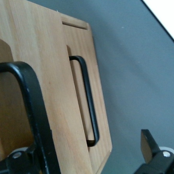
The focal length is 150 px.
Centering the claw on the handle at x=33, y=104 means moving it 4.2 centimeters left and 4.2 centimeters up.
